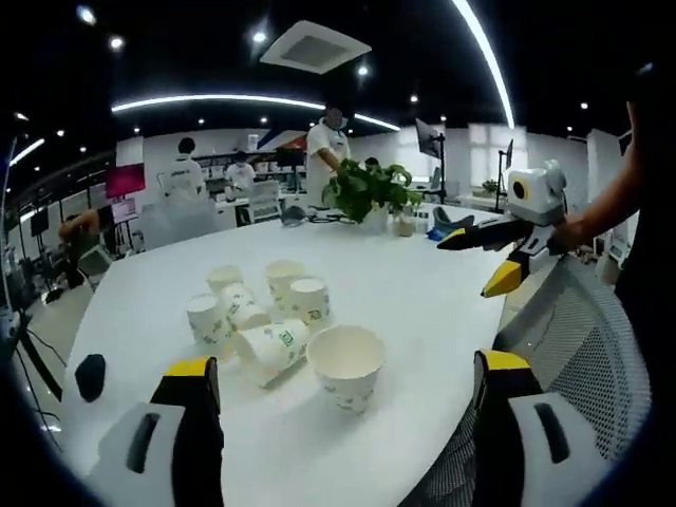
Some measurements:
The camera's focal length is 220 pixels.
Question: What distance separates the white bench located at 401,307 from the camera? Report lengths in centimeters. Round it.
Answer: 39 centimeters

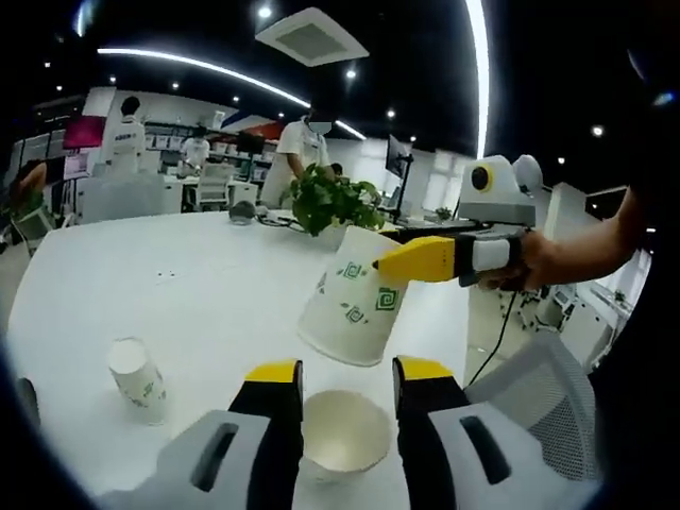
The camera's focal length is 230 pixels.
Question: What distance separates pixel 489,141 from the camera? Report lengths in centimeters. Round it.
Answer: 368 centimeters

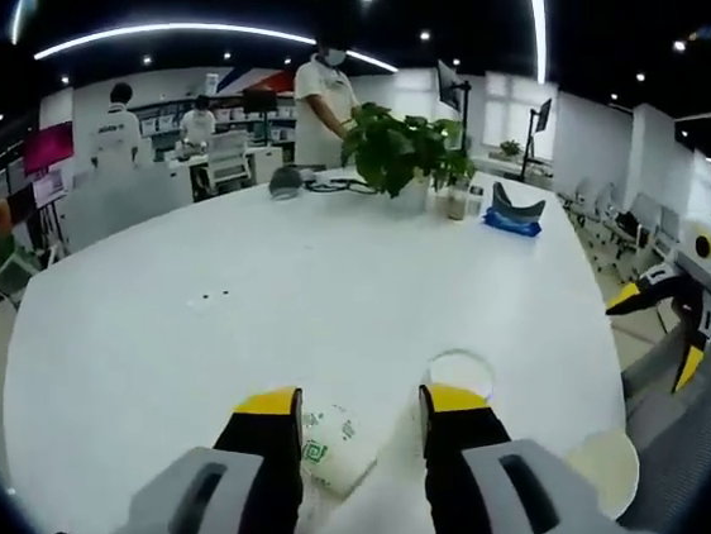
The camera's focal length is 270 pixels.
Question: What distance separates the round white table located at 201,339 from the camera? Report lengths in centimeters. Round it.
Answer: 29 centimeters

